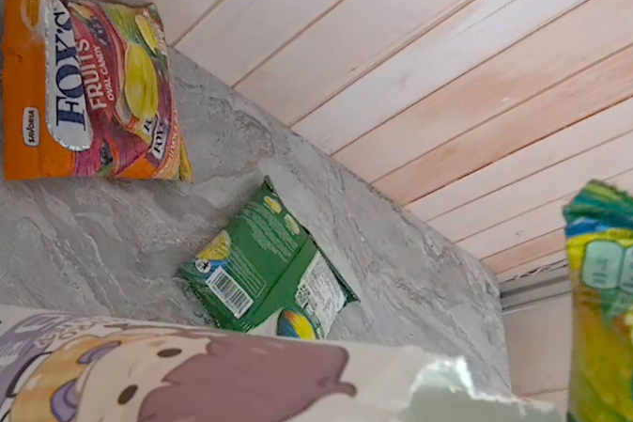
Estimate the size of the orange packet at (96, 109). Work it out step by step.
Real size ≈ 11.5 cm
Endpoints: (96, 175), (97, 1)
Size in pixels = √((97 − 96)² + (175 − 1)²) = 174 px
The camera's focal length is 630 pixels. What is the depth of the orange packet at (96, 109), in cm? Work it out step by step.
Depth = focal length × real size ÷ size in pixels = 630 × 11.5 ÷ 174 = 41.6 cm
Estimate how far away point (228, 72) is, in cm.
56.0
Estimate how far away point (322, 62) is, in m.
0.55
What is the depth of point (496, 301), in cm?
87.0
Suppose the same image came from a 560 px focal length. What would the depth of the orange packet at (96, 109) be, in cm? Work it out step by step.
Depth = focal length × real size ÷ size in pixels = 560 × 11.5 ÷ 174 = 37.0 cm
